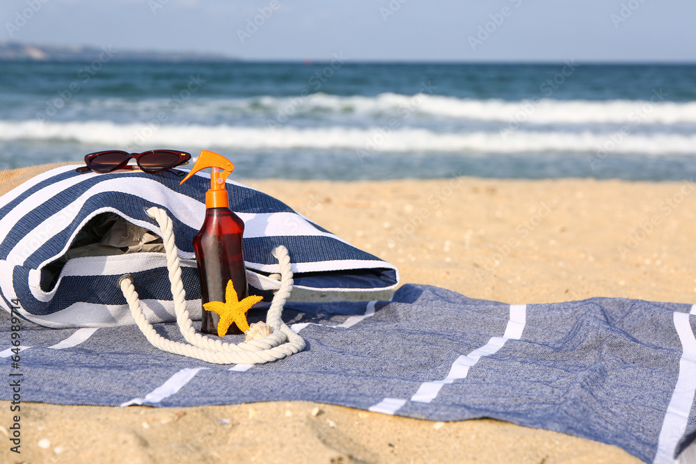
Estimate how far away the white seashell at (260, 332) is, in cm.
125.4
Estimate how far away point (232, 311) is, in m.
1.269
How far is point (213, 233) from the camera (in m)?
1.256
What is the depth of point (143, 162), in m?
1.323
